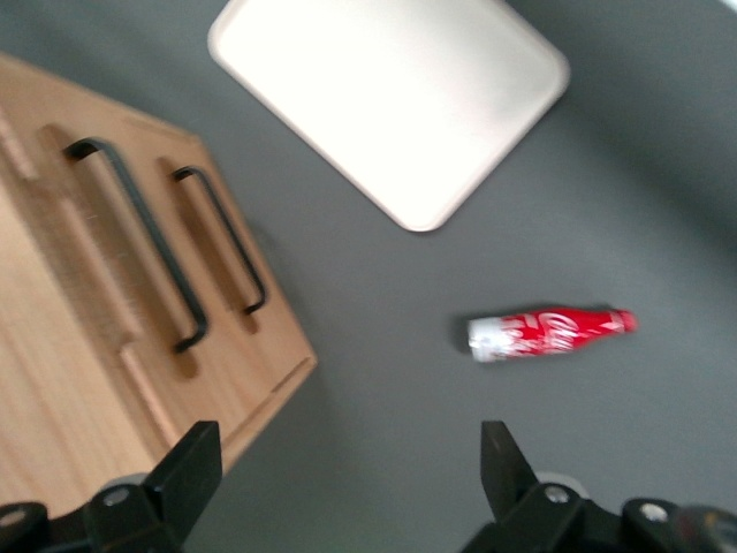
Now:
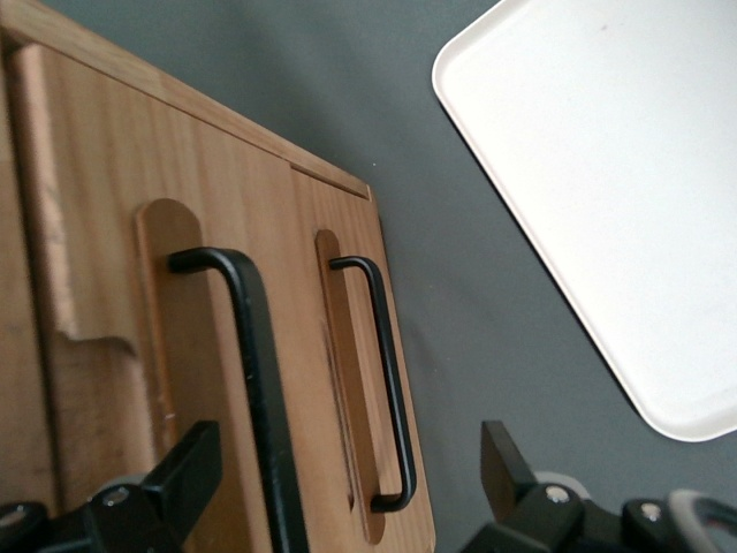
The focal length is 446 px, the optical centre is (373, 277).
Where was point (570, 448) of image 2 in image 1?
[375, 264]
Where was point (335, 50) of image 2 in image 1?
[137, 43]
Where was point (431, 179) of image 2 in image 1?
[236, 119]
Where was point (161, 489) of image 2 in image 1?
on the gripper
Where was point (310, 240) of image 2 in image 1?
[153, 162]
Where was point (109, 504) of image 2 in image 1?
on the gripper
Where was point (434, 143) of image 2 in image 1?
[230, 93]
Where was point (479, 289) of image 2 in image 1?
[290, 183]
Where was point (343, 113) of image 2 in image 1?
[159, 89]
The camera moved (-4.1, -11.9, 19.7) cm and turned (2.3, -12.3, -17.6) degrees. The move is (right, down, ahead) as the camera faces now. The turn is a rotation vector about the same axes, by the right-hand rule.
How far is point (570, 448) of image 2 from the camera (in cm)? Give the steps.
Match in image 1: (375, 264)
Lens distortion: small
Corrected for the turn = (375, 264) rotated by (-2.3, 12.3, 17.6) degrees = (472, 298)
Disparity in y = 298 − 448 = -150 px
Pixels from centre = 298 − 277 = 21 px
Depth = (focal length × move down − pixels from centre × move ahead) ÷ disparity = (446 × (-11.9) − 21 × 19.7) ÷ (-150) = (-5307.4 − 413.7) ÷ (-150) = -5721.1 ÷ (-150) = 38.1 cm
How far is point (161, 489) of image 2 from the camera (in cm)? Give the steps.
Match in image 1: it moves with the camera, so can't triangulate
Depth ≈ 10.7 cm
